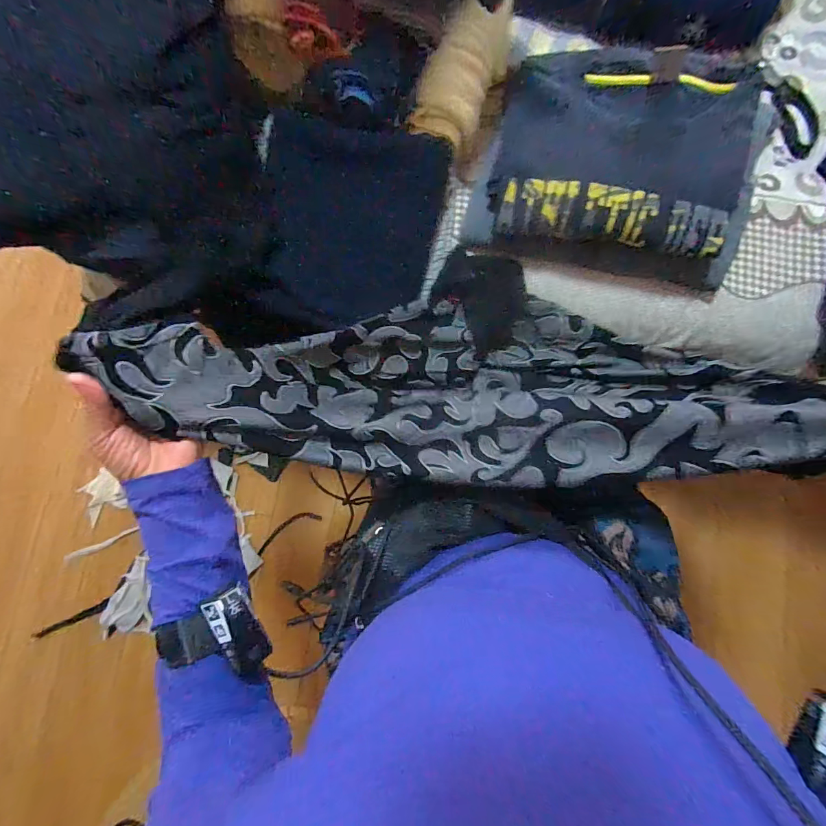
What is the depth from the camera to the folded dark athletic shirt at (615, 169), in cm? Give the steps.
Edges: (488, 148), (752, 197)
Actual span parallel to the image plane: about 30.8 cm
Span in the image = sqrt((752 - 488)^2 + (197 - 148)^2) = 269 px
Focal length: about 420 px
Distance from the camera = focal length * actual span / span in the image = 420 * 30.8 / 269 = 48.1 cm
